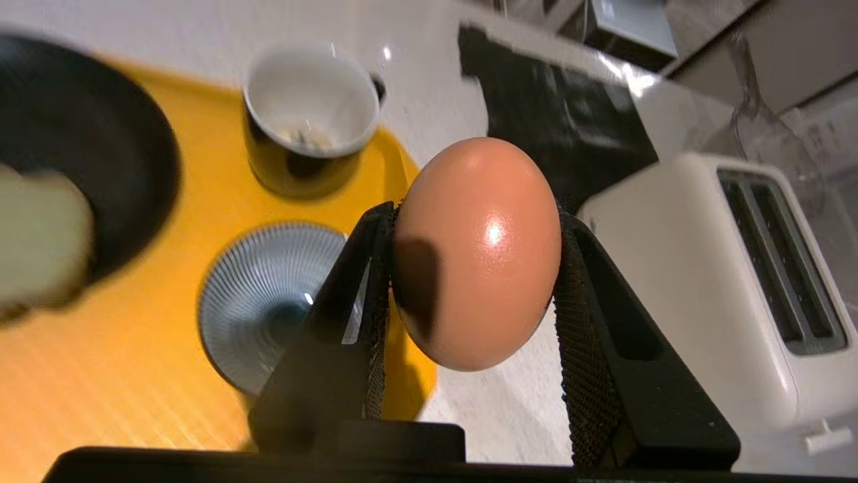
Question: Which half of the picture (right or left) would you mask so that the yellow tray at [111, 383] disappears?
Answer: left

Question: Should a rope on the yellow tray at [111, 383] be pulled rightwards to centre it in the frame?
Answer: yes

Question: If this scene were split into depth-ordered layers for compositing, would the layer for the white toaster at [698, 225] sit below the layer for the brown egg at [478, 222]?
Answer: yes

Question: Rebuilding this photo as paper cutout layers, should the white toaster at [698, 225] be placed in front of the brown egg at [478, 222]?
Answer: no

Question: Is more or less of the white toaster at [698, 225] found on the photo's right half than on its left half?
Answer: more

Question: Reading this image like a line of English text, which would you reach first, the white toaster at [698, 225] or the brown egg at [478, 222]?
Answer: the brown egg

